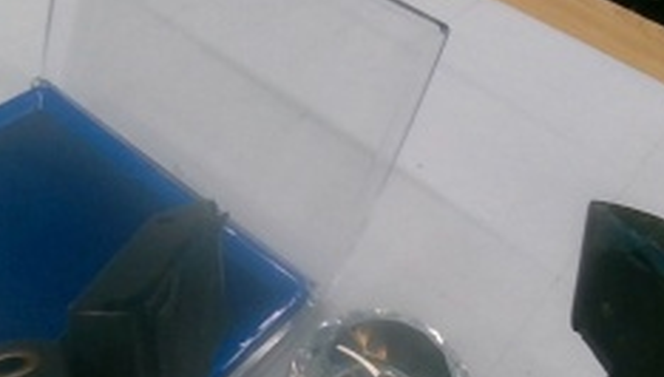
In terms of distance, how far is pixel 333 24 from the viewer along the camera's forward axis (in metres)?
0.18

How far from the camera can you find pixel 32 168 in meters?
0.20

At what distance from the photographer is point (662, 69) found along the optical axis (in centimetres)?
35.2

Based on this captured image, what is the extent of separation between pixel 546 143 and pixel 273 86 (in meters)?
0.13

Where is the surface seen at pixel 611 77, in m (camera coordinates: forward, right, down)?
(0.307, 0.140, -0.055)

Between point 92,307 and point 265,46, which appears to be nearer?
point 92,307

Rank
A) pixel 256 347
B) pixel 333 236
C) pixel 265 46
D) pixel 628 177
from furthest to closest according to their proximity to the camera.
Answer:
pixel 628 177, pixel 333 236, pixel 265 46, pixel 256 347

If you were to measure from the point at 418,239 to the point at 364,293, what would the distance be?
0.03 metres

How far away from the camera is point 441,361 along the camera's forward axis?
0.11 meters

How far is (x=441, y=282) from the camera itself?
0.684 feet

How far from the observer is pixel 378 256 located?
213 millimetres

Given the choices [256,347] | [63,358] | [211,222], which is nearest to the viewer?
[63,358]

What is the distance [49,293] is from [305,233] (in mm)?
82

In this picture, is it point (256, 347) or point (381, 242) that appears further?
point (381, 242)

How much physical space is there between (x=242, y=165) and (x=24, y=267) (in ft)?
0.25

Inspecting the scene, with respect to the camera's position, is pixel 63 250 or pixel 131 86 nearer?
pixel 63 250

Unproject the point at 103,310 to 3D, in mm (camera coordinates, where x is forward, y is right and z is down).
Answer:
(70, -26, 14)

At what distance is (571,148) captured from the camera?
10.42 inches

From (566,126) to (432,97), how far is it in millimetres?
61

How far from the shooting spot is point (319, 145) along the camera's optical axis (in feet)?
0.67

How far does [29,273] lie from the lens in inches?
6.98

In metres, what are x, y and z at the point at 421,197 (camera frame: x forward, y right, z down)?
(0.235, 0.034, 0.003)

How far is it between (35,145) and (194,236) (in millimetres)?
148
